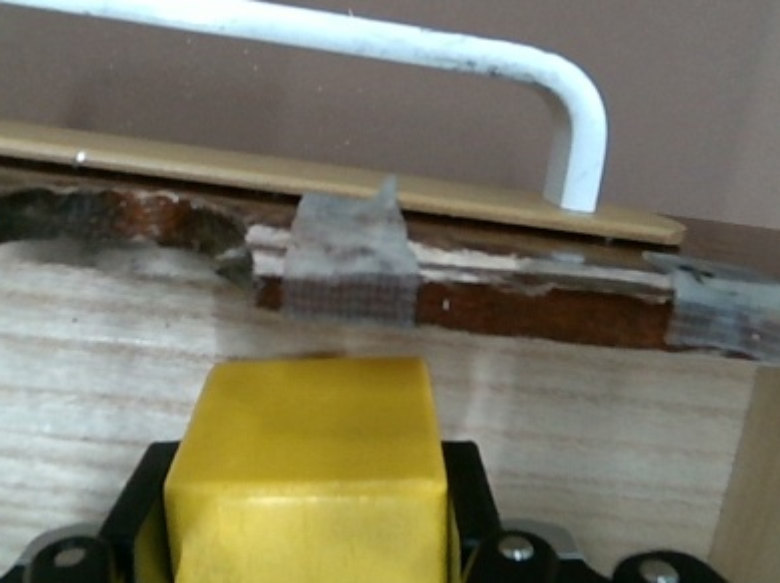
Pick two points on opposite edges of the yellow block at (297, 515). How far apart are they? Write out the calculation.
Real span ≈ 4.8 cm
Edges: (167, 515), (448, 515)
Span in pixels = 448 - 167 = 281 px
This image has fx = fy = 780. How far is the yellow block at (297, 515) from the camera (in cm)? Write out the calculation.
Distance from the camera = focal length * real span / span in pixels = 780 * 4.8 / 281 = 13.3 cm
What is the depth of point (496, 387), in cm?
19.2
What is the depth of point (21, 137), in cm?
13.9
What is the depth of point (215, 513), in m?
0.132
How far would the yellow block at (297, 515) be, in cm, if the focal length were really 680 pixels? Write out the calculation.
Distance from the camera = focal length * real span / span in pixels = 680 * 4.8 / 281 = 11.6 cm
